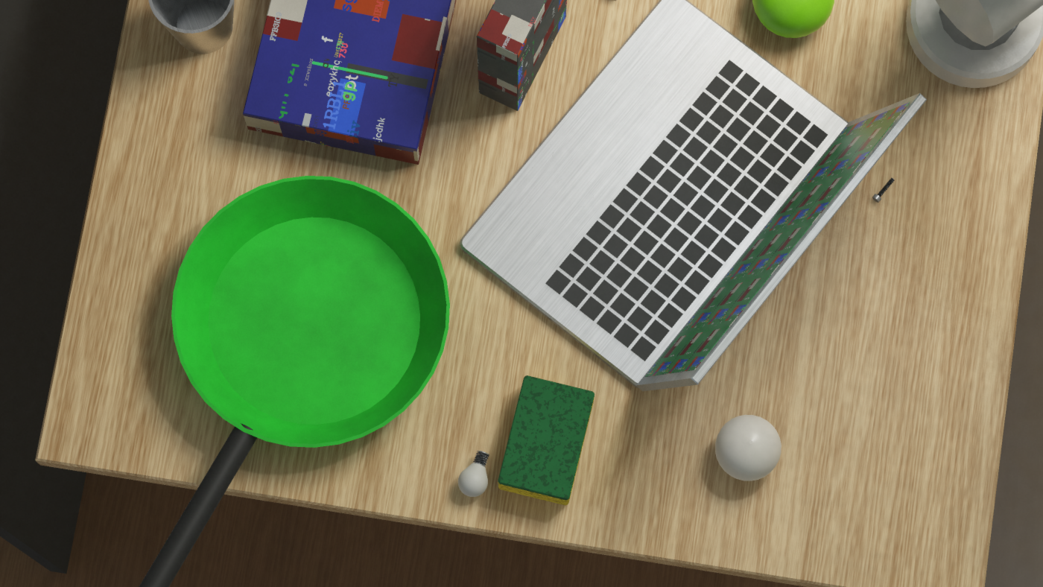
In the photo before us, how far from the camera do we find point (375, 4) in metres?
2.35

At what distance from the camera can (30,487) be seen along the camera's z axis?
9.615 ft

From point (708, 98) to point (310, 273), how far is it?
1.266ft

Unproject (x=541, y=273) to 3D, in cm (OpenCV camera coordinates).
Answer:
(1.7, -1.8, 234.2)

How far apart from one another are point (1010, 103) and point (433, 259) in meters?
0.54

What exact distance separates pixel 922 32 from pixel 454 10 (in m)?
0.42

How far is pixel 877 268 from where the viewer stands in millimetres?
2356

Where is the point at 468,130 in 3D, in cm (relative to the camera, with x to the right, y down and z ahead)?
(-4.8, -14.5, 238.2)

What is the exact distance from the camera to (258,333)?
7.668ft

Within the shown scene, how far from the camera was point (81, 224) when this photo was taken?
2987mm

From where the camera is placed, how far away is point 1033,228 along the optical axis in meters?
2.77

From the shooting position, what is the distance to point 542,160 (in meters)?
2.36

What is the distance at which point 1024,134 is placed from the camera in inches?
93.83

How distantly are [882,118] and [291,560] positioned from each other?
4.057 feet
